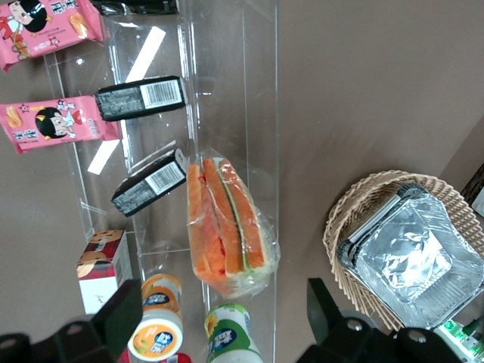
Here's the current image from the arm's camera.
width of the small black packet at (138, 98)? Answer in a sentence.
Edge to edge, the small black packet at (138, 98) spans 3.0 cm.
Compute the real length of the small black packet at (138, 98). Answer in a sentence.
The real-world length of the small black packet at (138, 98) comes to approximately 7.3 cm.
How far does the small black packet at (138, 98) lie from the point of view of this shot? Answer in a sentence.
Measured from the camera, the small black packet at (138, 98) is 25.1 cm away.
